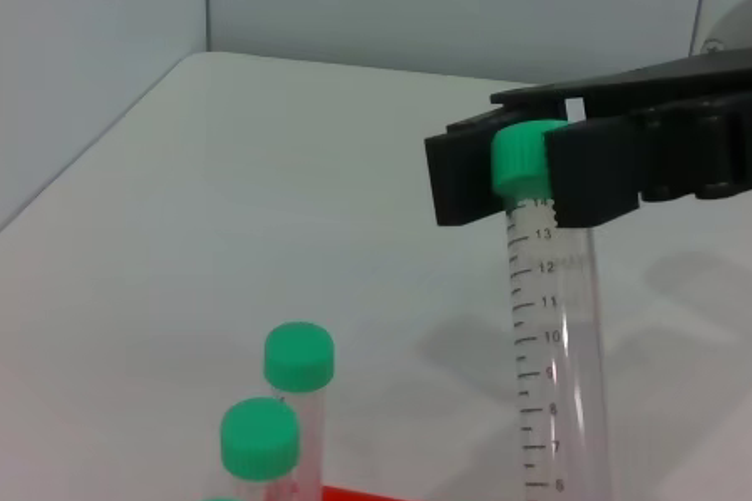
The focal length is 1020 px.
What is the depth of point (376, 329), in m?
0.495
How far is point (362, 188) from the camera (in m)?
0.622
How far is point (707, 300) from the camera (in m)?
0.528
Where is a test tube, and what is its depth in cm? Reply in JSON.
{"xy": [260, 428], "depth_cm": 26.2}
